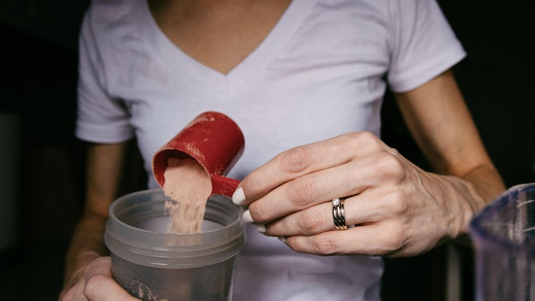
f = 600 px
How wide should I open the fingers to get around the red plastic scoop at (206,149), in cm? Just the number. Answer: 5.8
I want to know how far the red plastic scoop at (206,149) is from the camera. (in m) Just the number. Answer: 0.421
